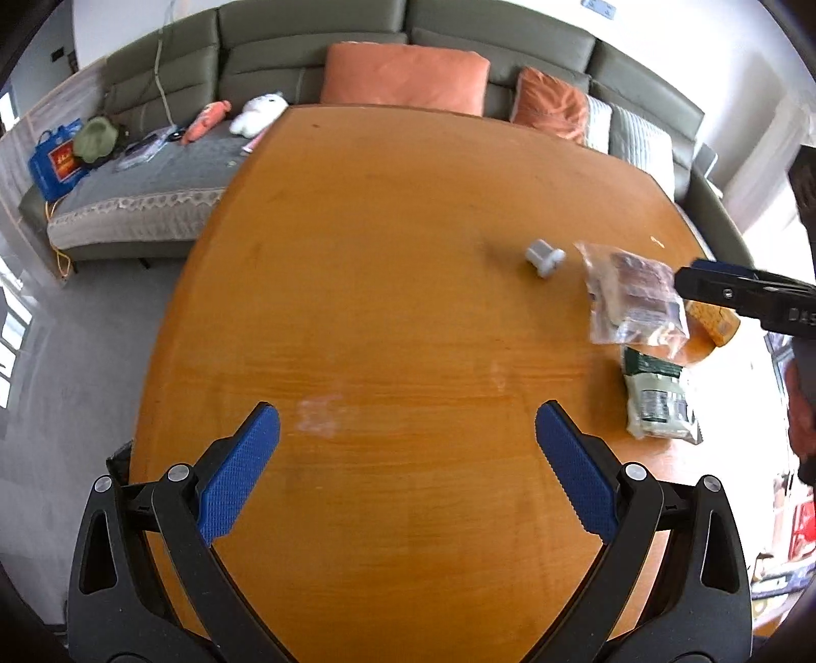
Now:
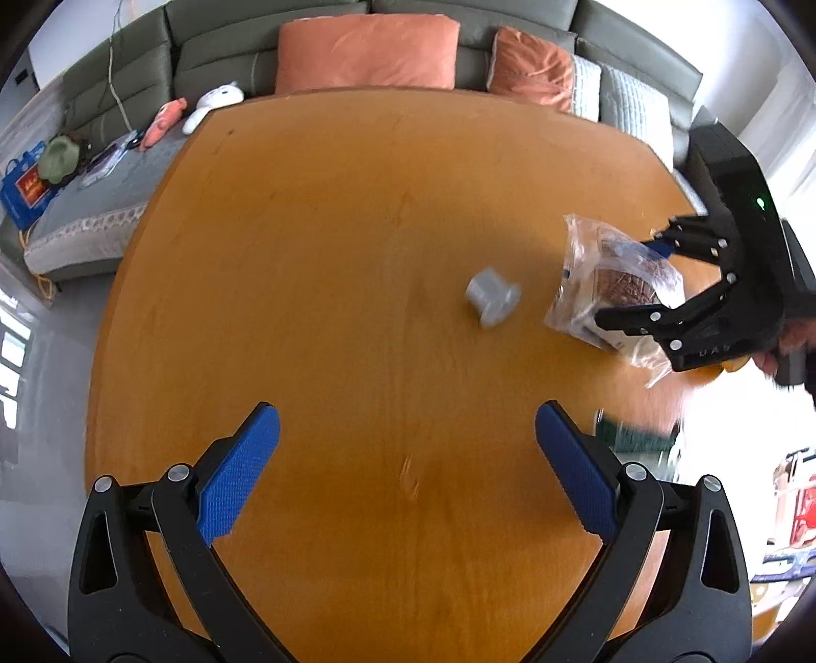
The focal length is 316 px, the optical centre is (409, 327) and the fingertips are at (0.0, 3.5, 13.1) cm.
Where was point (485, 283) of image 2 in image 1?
[538, 248]
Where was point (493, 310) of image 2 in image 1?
[547, 265]
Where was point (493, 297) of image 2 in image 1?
[545, 257]
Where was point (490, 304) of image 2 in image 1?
[544, 261]
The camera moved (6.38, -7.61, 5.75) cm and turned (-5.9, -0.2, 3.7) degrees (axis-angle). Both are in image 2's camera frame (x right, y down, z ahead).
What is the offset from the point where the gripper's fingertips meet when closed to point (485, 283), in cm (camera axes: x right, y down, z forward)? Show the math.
In image 1: (538, 248)
Lens distortion: too large to triangulate
Estimated depth ≈ 20.0 cm
Right of the camera = (x - centre x) * depth / focal length = (485 - 409) * 20.0 / 316 = 4.8 cm
Down from the camera = (y - centre y) * depth / focal length = (283 - 327) * 20.0 / 316 = -2.8 cm
Offset = (right, down, depth) - fingertips = (4.8, -2.8, 20.0) - (0.0, 3.5, 13.1) = (4.8, -6.3, 6.9) cm
Between the fingers? no
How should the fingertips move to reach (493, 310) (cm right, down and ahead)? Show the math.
In image 1: (547, 265)
Lens distortion: small
Corrected for the turn = (547, 265) rotated by (5.9, 0.2, -3.7) degrees = (547, 221)
Parallax in y = 221 - 310 = -89 px
Pixels from centre = 221 - 327 = -106 px
Depth = (focal length * move down - pixels from centre * move ahead) / parallax = (316 * (-7.61) - (-106) * 5.75) / (-89) = (-2404.76 - (-609.5)) / (-89) = -1795.26 / (-89) = 20.2 cm
Right of the camera = (x - centre x) * depth / focal length = (493 - 409) * 20.2 / 316 = 5.4 cm
Down from the camera = (y - centre y) * depth / focal length = (310 - 327) * 20.2 / 316 = -1.1 cm
Offset = (right, down, depth) - fingertips = (5.4, -1.1, 20.2) - (0.0, 3.5, 13.1) = (5.4, -4.6, 7.1) cm
Between the fingers? no
